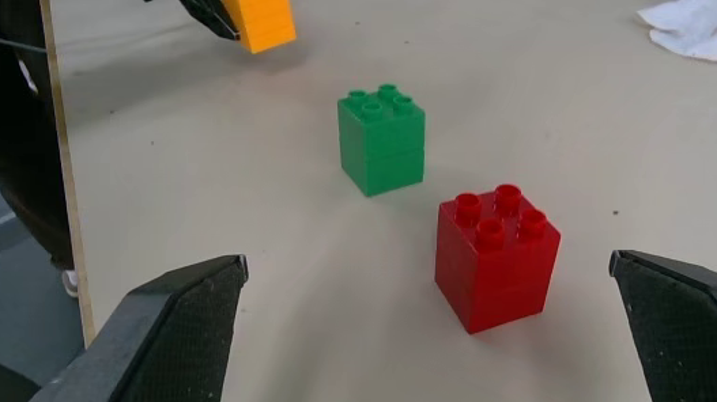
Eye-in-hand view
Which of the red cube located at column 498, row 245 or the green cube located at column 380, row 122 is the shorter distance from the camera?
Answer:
red cube
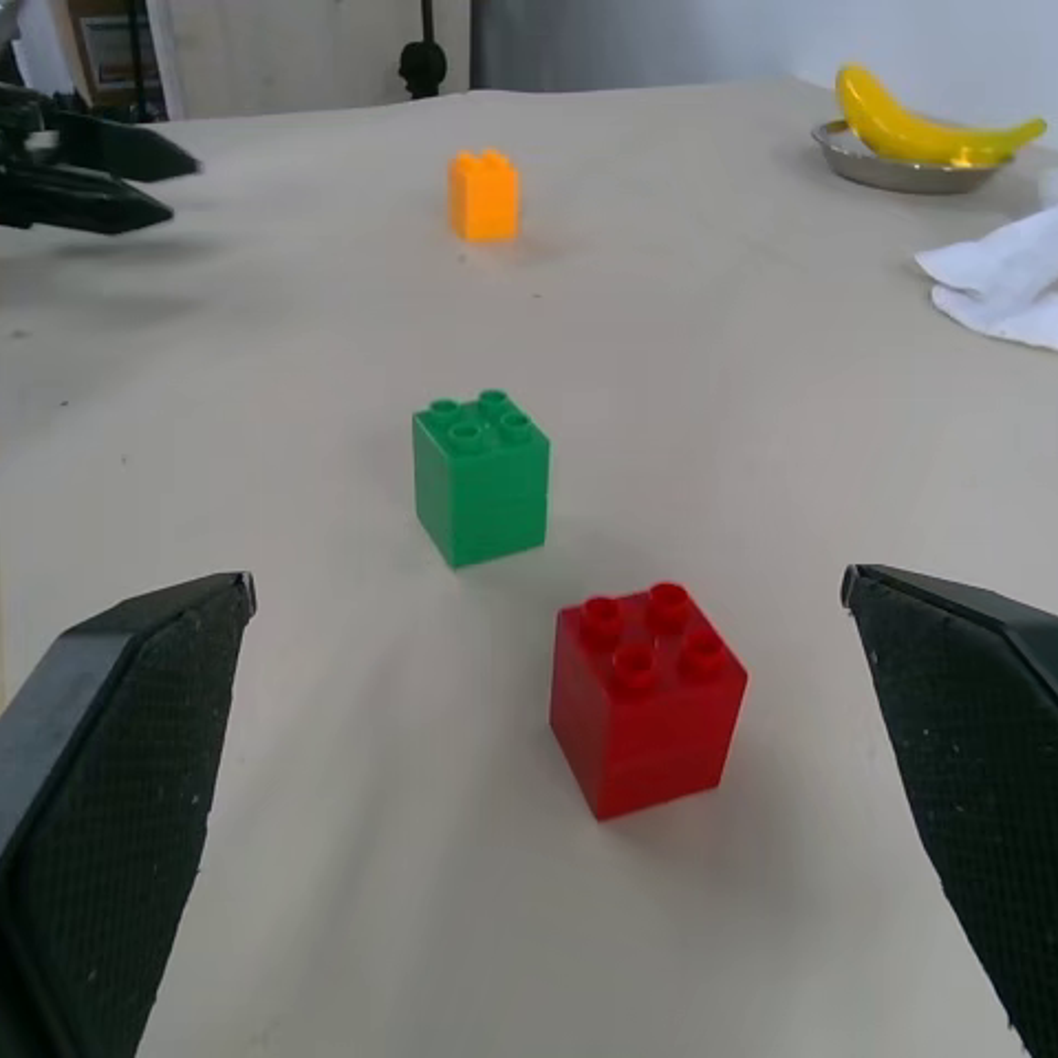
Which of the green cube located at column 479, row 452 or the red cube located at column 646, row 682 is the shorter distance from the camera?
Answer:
red cube
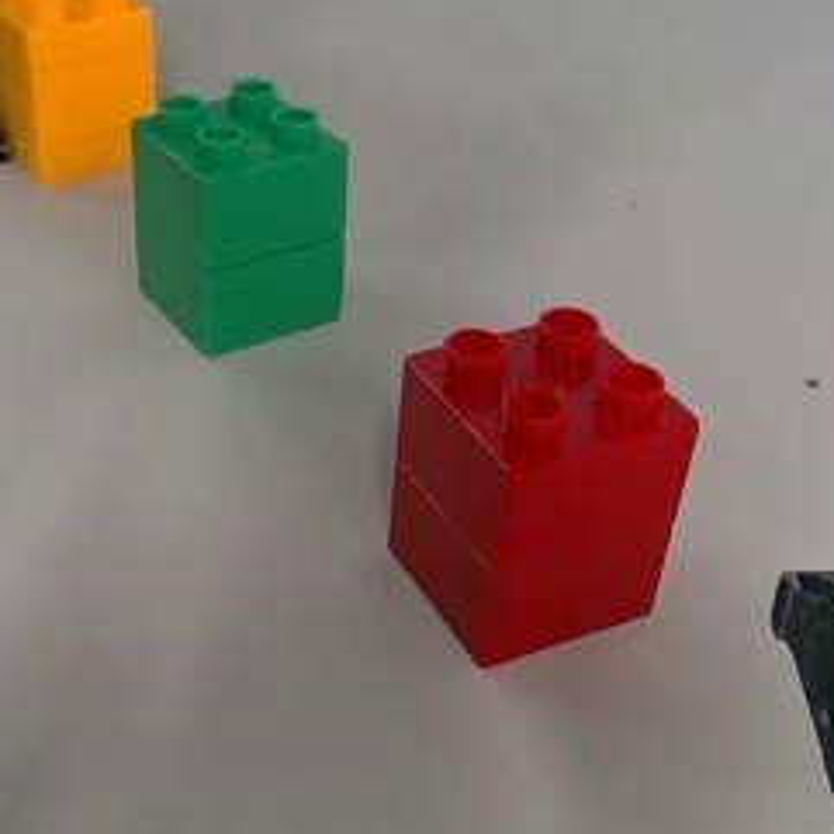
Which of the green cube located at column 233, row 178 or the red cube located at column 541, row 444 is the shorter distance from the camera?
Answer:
red cube
